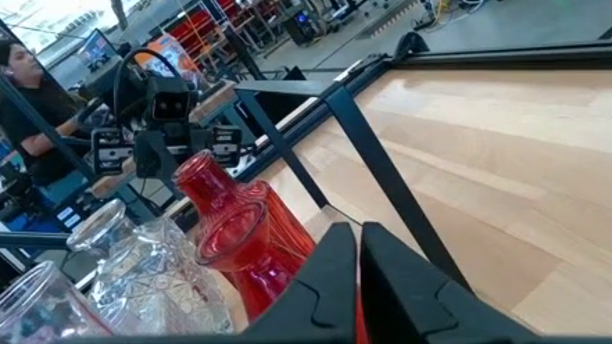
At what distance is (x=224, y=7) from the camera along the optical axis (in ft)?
13.51

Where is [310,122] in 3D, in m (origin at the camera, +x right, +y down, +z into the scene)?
(0.007, -0.082, 0.762)

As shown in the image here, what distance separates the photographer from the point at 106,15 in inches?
151.87

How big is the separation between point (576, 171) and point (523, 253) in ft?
0.27

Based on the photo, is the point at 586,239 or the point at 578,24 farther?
the point at 578,24

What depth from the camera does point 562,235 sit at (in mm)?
291

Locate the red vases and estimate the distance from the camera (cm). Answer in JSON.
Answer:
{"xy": [236, 237], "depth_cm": 27.0}

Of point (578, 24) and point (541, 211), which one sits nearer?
point (541, 211)

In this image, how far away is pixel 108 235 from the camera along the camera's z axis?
302 mm

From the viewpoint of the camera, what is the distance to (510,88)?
478 mm

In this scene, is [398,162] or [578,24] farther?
[578,24]

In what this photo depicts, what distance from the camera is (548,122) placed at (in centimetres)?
39.1

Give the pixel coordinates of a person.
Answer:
(25, 90)

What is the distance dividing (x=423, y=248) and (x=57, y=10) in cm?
429.9

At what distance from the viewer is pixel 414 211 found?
0.21 metres

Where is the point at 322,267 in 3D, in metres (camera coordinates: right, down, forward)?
(0.003, 0.017, 0.081)

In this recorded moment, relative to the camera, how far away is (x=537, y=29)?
2.56m

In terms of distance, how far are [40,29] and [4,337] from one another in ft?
13.95

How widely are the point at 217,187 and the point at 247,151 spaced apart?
1.586ft
